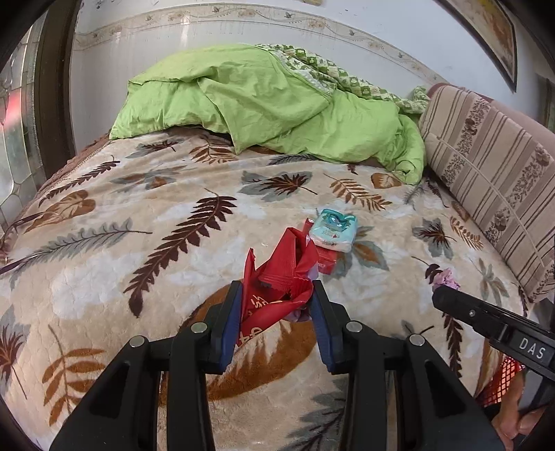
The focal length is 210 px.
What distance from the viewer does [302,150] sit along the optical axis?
59.4cm

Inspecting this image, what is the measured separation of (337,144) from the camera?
1.941ft

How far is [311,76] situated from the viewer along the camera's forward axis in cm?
52.7

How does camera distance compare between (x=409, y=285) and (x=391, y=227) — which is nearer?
(x=409, y=285)

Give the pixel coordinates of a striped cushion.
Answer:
[486, 167]

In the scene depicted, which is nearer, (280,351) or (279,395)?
(279,395)

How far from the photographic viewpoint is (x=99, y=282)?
0.170m

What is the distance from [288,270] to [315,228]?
0.156 meters

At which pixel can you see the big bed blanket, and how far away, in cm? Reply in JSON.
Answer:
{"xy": [139, 214], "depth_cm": 27.0}

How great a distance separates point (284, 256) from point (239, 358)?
0.334ft

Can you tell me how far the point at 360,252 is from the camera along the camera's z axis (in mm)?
300

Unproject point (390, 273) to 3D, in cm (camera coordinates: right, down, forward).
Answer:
(16.2, 6.0, 27.0)

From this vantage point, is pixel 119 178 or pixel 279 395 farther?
pixel 119 178

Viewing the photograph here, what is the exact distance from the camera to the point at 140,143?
48.1cm

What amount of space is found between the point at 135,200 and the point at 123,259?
0.442ft

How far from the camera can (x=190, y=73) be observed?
16.56 inches

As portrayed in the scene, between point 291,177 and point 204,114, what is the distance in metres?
0.279

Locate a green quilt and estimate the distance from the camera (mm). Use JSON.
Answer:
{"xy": [263, 104], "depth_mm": 479}

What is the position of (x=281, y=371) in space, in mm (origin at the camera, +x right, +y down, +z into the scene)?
(4, 117, 150)

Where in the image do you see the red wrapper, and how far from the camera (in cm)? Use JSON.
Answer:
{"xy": [278, 277], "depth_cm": 11.6}

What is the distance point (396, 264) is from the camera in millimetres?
287
